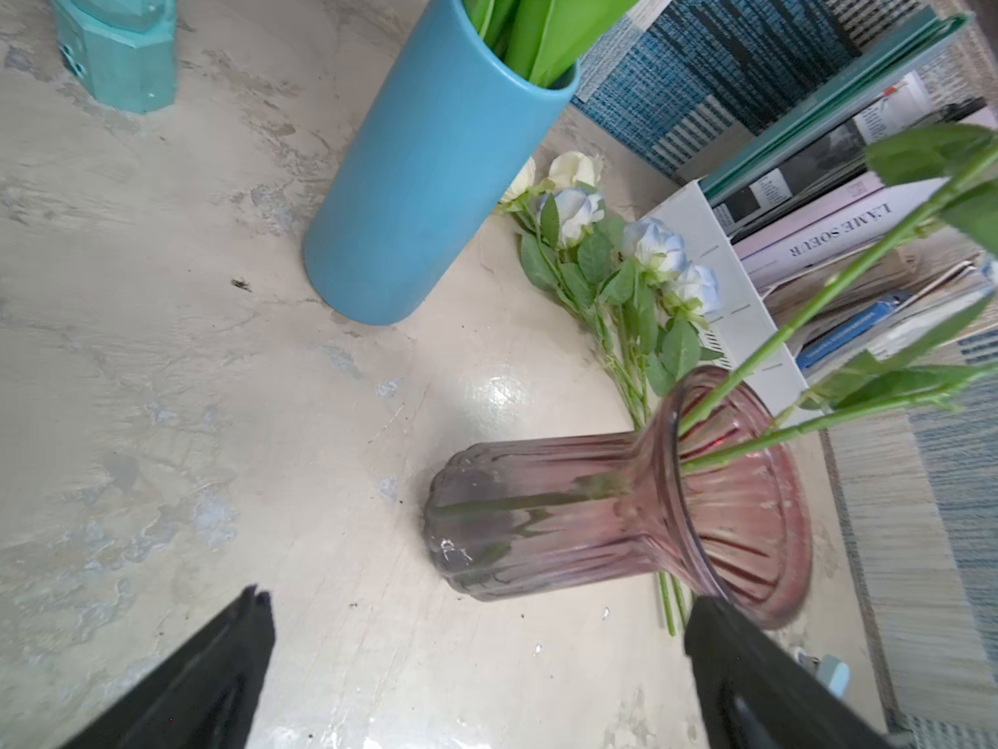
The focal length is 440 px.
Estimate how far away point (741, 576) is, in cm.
18.9
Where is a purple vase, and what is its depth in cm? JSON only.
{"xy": [593, 517], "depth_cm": 21.1}
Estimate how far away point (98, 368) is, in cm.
24.8
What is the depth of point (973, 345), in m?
0.655
